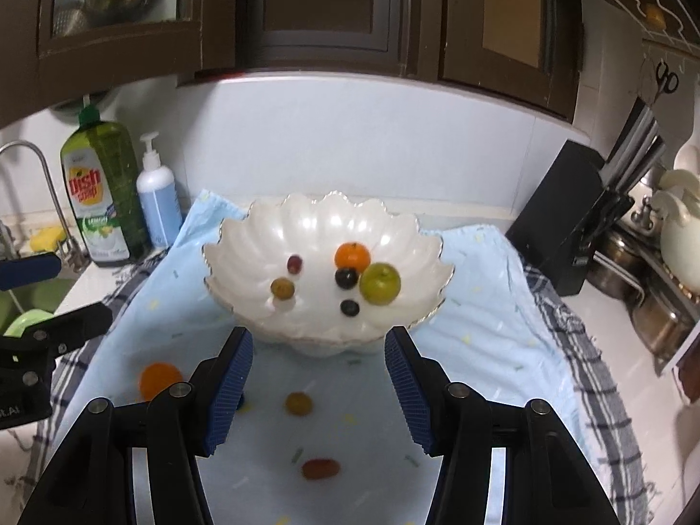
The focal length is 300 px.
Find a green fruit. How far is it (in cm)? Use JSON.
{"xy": [380, 280], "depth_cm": 32.1}
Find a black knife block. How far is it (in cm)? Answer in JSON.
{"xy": [548, 232], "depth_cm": 36.4}
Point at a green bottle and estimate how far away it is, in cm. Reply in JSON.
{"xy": [99, 163], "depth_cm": 30.2}
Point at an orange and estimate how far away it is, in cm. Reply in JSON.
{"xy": [158, 375], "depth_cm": 22.1}
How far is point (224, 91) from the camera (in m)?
0.365
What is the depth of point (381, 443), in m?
0.209
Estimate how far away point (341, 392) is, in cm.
25.4
